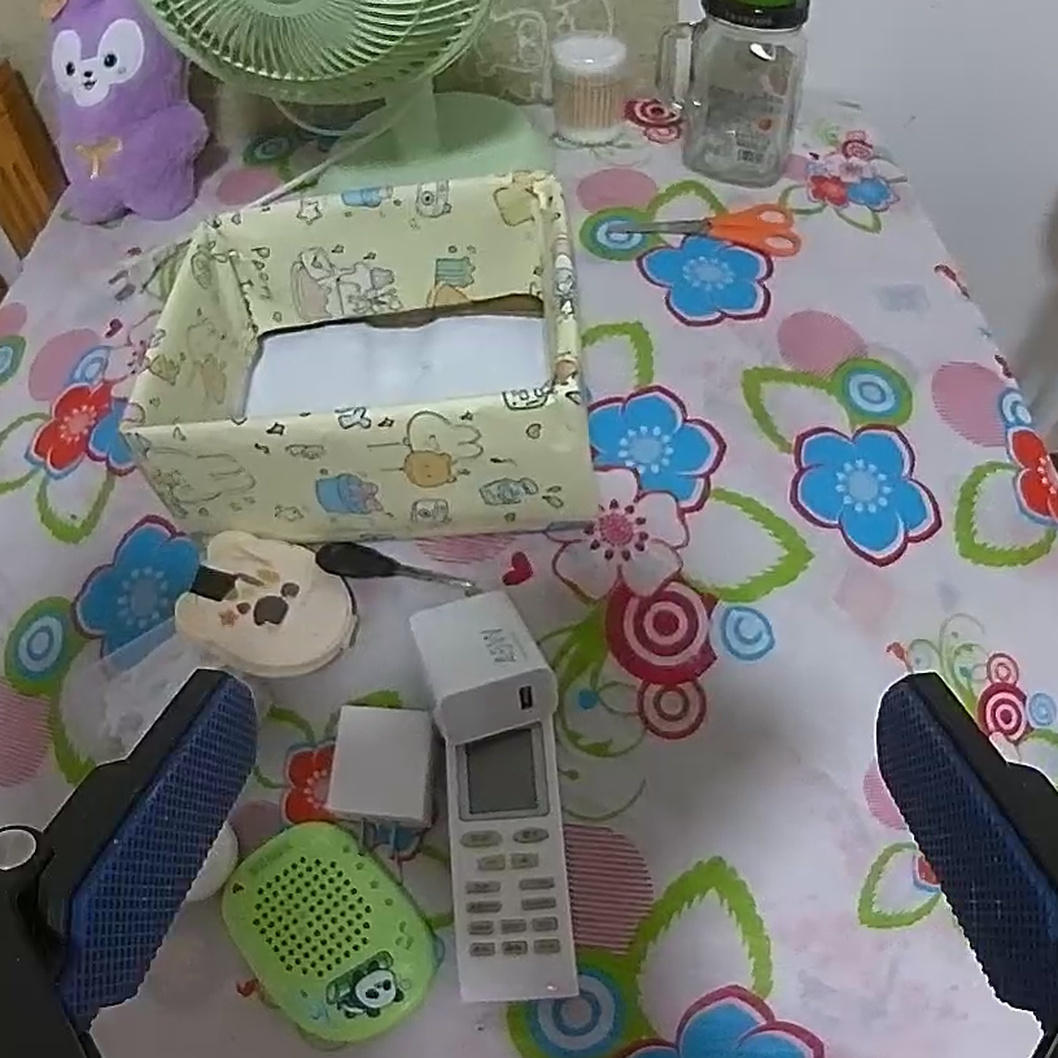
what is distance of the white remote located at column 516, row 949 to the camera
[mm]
It's roughly 250mm from the lens.
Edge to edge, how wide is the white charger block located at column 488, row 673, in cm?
4.4cm
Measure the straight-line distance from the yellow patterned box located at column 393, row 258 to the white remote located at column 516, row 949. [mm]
I get 335mm.
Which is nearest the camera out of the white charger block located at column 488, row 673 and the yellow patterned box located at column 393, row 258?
The closer one is the white charger block.
